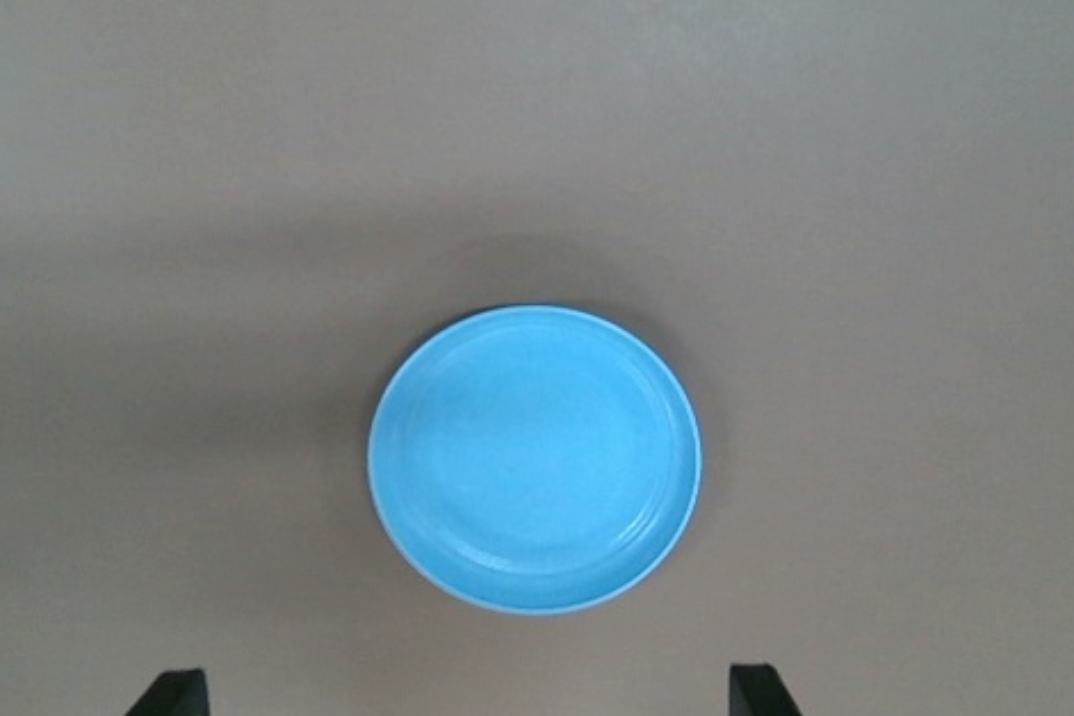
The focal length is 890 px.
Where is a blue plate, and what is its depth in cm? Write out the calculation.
Location: (534, 438)
Endpoints: (370, 459), (701, 459)
Size in pixels = 701 − 370 = 331 px
Real size ≈ 19.7 cm
Depth = focal length × real size / size in pixels = 890 × 19.7 / 331 = 53.0 cm
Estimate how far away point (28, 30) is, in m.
0.488
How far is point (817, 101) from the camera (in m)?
0.487
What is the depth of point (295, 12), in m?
0.482
